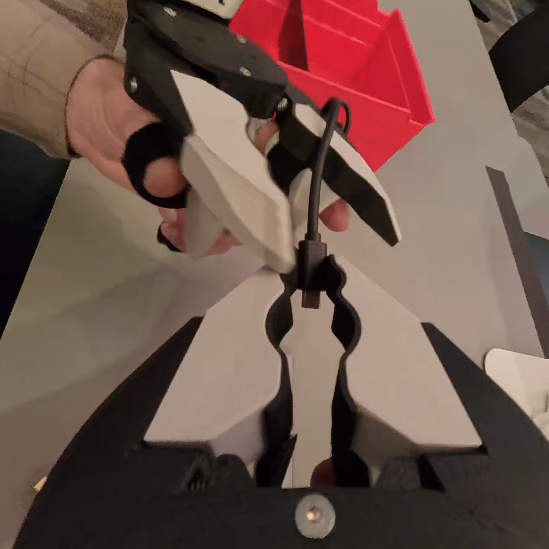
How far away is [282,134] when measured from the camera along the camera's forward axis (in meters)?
0.18

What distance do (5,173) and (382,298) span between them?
1.177 feet

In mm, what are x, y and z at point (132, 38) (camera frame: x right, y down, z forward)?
(-54, -93, 143)

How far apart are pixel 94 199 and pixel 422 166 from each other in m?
0.44

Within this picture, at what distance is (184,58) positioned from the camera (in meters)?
0.15

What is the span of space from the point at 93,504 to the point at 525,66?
1.36 metres

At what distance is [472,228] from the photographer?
0.47 meters

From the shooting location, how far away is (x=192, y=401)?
7.2 centimetres

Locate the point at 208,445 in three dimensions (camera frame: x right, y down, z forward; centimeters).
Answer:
(-1.2, 3.3, 6.4)

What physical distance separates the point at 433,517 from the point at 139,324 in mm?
259

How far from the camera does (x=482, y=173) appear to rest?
1.799 feet

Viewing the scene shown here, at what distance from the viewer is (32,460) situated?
0.22m

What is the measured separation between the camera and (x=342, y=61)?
49.7 centimetres

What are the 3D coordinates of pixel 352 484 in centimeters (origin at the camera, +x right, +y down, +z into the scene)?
(6.5, 17.1, 25.7)

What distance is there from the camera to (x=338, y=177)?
6.51 inches

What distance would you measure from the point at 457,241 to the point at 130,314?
41.7 cm

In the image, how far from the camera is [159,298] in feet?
0.94
